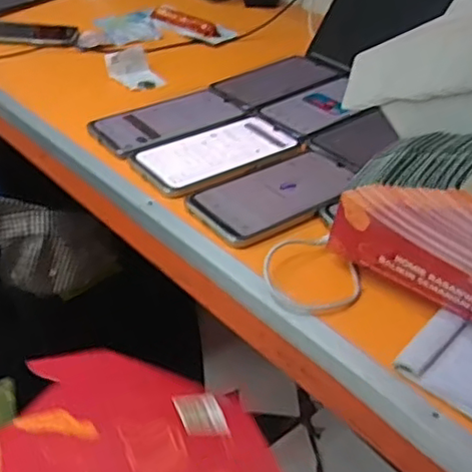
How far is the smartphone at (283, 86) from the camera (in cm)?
81.0
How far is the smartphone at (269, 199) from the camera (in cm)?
58.4
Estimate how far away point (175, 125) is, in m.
0.702
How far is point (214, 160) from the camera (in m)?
0.644
